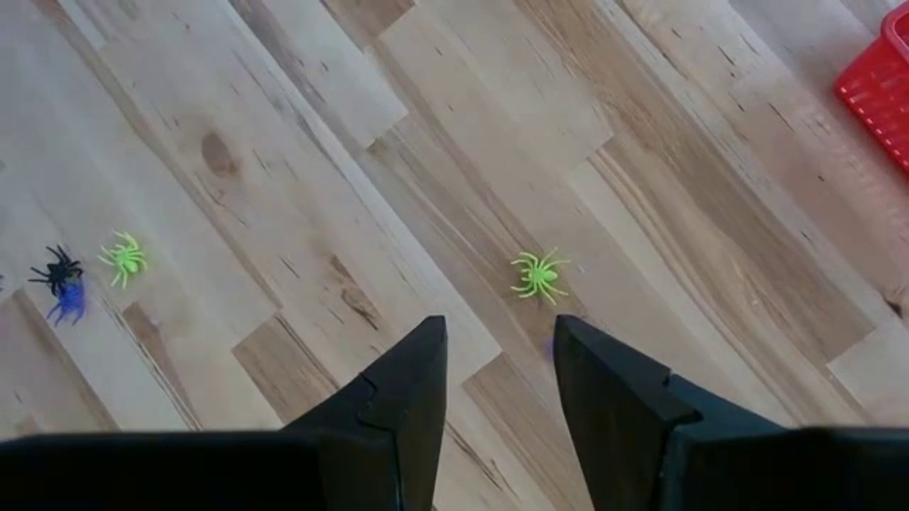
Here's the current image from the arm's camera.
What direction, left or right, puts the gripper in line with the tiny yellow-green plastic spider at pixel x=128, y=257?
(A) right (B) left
(B)

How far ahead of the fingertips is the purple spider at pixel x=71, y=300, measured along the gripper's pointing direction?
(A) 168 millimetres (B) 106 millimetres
(A)

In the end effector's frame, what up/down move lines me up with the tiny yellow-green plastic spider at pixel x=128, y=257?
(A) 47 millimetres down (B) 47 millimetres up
(A)

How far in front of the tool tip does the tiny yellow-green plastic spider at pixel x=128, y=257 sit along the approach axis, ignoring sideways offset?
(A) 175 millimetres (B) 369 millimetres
(A)

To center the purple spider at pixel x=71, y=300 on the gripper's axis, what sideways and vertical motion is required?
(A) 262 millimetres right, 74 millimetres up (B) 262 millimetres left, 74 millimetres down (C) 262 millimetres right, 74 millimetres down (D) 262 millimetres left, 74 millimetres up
(B)

